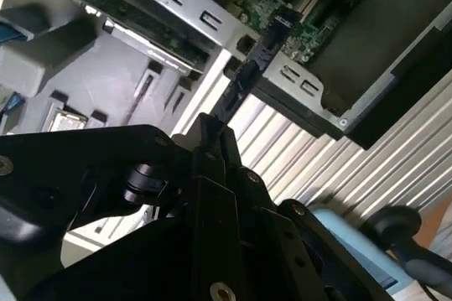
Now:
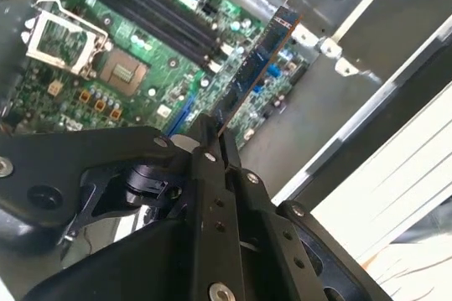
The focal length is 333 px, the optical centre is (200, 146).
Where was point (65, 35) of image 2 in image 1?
out of view
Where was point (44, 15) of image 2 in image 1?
out of view
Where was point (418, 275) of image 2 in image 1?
out of view
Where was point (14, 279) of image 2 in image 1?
on the gripper
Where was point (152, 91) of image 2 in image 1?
out of view
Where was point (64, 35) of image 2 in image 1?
out of view
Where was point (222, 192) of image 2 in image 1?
on the gripper
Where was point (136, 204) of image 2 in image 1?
on the gripper
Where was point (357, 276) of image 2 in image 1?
on the gripper
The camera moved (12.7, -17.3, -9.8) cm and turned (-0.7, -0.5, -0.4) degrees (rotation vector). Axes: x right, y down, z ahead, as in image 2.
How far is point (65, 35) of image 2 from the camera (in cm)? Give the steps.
Match in image 1: out of view, so can't triangulate
Depth by eye ≈ 32.9 cm
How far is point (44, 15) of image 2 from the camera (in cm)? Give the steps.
Match in image 1: out of view, so can't triangulate
Depth by eye ≈ 29.7 cm
